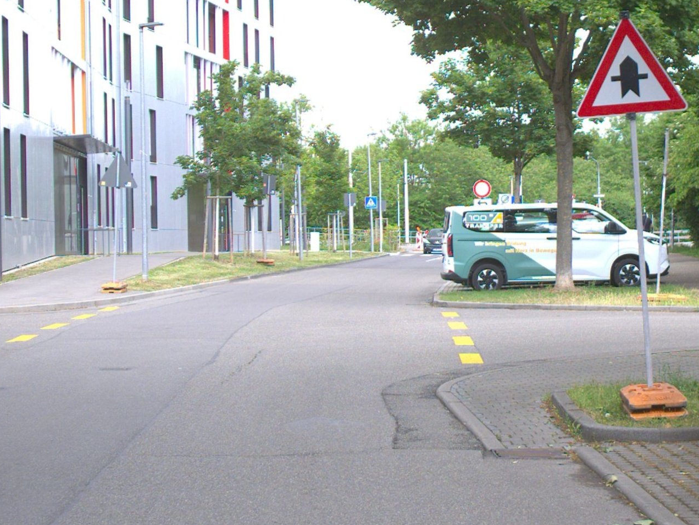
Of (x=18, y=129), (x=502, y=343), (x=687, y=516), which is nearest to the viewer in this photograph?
(x=687, y=516)

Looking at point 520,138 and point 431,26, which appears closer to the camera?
point 431,26

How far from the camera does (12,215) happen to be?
46.0 meters

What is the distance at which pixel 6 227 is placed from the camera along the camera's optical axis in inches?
1630

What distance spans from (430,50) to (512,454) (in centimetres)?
2555

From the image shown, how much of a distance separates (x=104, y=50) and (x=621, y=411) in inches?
2066

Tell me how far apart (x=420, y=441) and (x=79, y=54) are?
46.5 m

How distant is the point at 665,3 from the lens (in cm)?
3251

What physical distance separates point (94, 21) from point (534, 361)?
44.4m

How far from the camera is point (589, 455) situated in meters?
12.6

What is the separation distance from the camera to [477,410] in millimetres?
15712

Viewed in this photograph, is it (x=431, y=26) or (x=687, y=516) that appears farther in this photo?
(x=431, y=26)

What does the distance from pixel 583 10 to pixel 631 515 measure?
2313 cm

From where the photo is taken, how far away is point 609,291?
36.2 metres

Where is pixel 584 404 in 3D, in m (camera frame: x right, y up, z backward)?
(1.86, -1.11, -14.95)

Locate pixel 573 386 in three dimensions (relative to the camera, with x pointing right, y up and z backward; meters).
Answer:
(2.09, -1.15, -17.56)

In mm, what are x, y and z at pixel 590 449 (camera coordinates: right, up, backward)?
(1680, -1289, -13129)

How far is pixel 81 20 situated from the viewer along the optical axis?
60.1m

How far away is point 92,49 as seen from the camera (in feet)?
205

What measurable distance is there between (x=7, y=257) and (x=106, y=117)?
2498 centimetres

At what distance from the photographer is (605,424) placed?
45.0 ft

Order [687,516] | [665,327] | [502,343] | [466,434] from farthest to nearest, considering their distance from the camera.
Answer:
[665,327], [502,343], [466,434], [687,516]

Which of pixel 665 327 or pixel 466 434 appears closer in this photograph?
pixel 466 434
